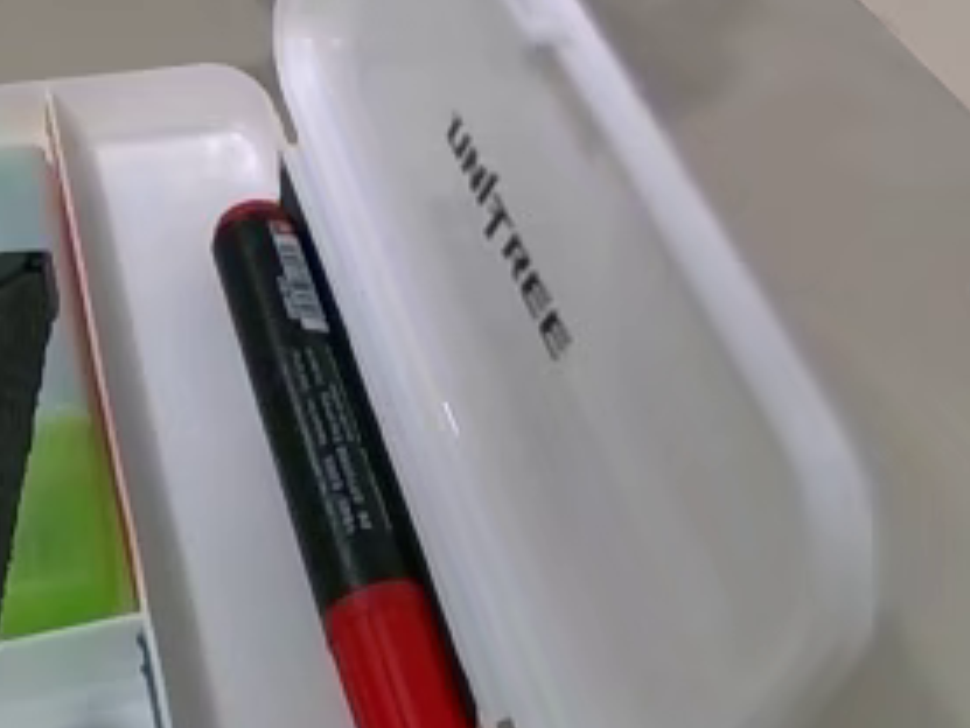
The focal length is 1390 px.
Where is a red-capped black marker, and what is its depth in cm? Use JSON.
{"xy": [404, 694], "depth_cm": 21.0}
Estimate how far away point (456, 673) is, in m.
0.22
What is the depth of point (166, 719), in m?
0.20
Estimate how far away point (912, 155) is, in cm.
33.6
